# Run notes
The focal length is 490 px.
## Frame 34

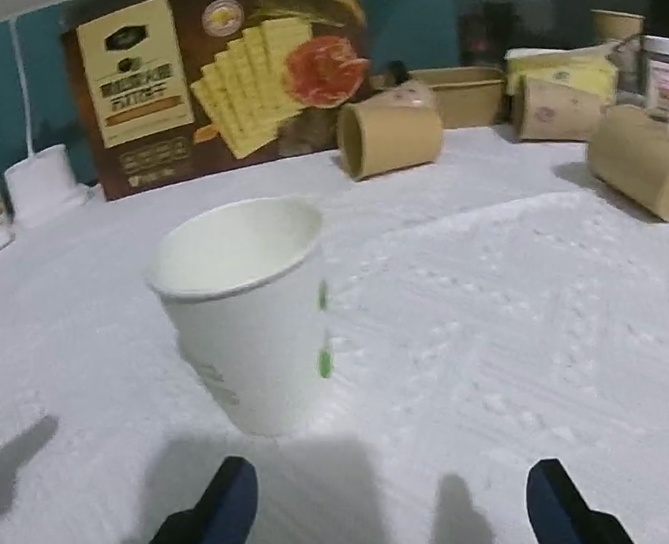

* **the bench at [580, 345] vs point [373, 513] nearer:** point [373, 513]
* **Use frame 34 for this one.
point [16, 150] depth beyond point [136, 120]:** 8.3 cm
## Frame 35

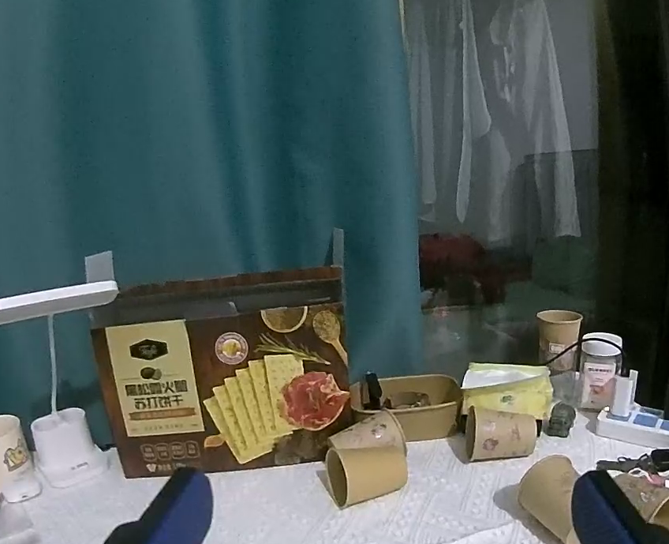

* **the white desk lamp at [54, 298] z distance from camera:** 45.9 cm
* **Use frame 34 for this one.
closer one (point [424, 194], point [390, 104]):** point [424, 194]
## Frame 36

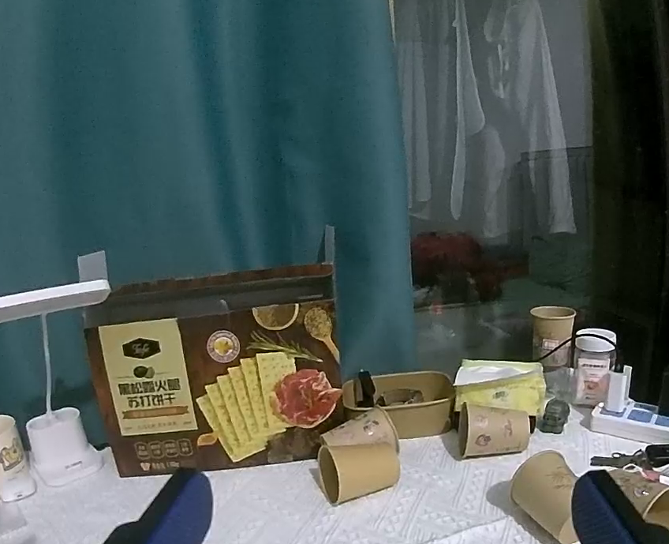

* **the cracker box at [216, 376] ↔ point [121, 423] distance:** 15.2 cm
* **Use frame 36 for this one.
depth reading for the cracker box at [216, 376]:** 58.6 cm
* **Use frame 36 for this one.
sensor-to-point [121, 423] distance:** 57.8 cm
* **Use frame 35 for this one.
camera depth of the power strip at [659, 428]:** 52.3 cm
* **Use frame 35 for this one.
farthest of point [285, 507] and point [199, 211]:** point [199, 211]
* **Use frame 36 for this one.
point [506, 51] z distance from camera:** 115.7 cm
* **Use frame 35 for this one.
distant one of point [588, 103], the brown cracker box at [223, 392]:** point [588, 103]
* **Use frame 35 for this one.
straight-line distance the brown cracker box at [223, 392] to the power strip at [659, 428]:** 58.5 cm
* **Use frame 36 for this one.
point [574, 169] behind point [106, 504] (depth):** 76.7 cm
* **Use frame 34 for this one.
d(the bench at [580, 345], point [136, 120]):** 48.7 cm
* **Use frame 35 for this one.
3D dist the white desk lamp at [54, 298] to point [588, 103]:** 137.3 cm
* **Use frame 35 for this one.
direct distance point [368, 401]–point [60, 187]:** 56.6 cm
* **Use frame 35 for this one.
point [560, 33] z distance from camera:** 117.8 cm
